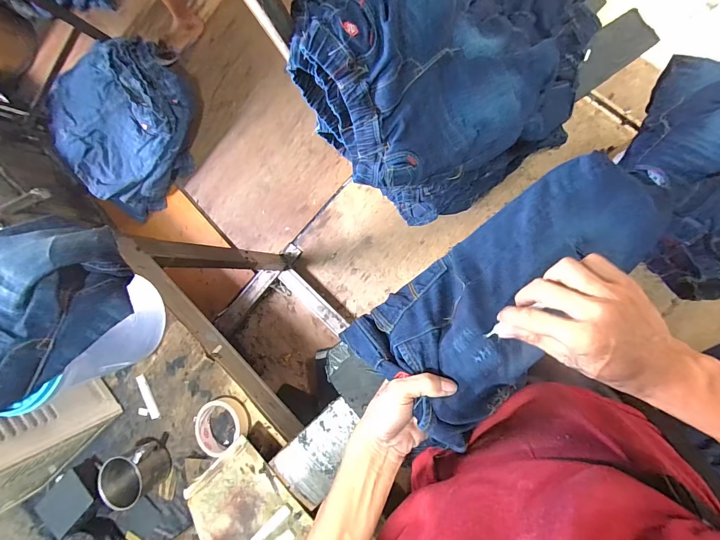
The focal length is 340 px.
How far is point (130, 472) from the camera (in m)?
0.556
